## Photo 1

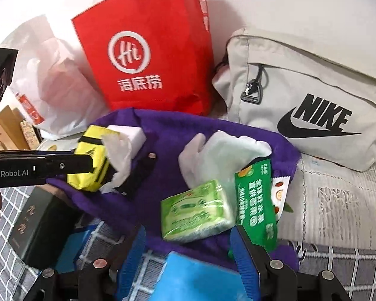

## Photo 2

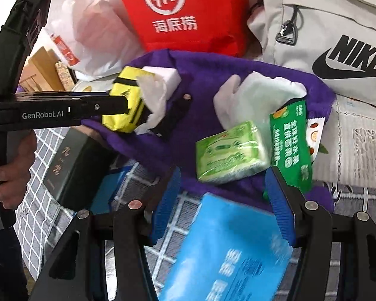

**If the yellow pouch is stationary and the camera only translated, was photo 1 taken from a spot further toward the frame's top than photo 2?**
yes

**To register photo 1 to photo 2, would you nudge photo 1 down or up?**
up

